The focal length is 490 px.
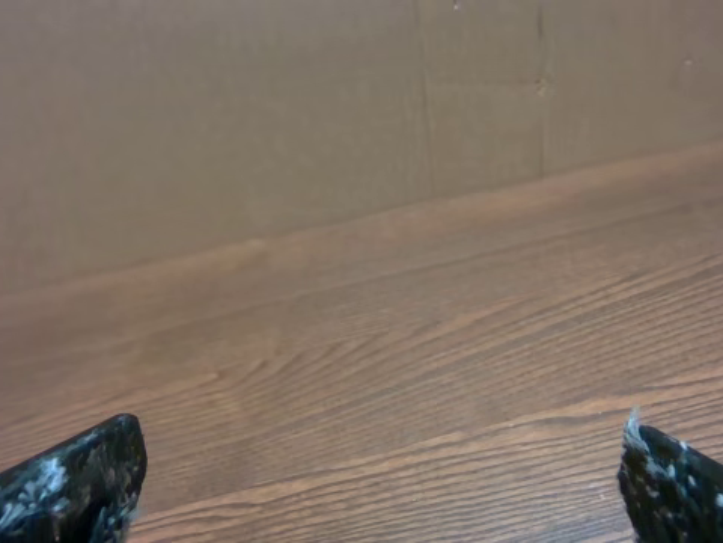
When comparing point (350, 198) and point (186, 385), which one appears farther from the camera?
point (350, 198)

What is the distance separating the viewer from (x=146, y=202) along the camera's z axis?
1.949 ft

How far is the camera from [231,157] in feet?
1.908

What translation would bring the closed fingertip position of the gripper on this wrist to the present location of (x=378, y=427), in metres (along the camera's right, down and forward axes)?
(0.007, 0.068, 0.225)

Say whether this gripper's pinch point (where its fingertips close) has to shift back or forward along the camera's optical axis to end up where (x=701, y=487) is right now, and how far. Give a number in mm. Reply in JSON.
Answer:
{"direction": "back", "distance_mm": 25}

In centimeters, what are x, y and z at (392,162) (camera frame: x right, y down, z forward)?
(3.9, -13.5, 60.6)

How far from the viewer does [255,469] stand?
1.019ft

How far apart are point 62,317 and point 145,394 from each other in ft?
0.690

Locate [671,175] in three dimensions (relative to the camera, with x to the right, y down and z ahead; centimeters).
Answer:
(37.2, -11.5, 56.3)

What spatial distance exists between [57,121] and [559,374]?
22.07 inches

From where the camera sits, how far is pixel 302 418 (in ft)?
1.120

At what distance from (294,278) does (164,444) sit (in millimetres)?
216

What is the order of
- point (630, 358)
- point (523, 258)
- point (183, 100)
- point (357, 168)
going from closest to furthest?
1. point (630, 358)
2. point (523, 258)
3. point (183, 100)
4. point (357, 168)

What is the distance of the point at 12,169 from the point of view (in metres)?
0.561

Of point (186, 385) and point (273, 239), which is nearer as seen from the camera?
point (186, 385)

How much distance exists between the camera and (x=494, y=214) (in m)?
0.559

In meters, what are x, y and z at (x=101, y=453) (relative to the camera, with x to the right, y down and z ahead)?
(-0.043, 0.030, 0.084)

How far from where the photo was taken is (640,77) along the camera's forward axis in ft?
1.946

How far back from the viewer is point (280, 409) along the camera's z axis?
0.353 m

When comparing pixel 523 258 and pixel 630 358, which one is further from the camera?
pixel 523 258

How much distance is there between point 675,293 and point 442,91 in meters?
0.342

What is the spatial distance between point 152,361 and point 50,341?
0.141 m

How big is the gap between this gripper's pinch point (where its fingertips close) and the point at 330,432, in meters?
0.242

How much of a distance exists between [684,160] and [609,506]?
52.2cm

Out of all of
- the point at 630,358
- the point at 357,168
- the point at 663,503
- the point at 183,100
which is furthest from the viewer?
the point at 357,168

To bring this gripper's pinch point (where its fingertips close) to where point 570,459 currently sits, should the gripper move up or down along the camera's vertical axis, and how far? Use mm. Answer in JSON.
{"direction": "down", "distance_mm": 73}

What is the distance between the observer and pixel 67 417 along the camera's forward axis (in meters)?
0.393
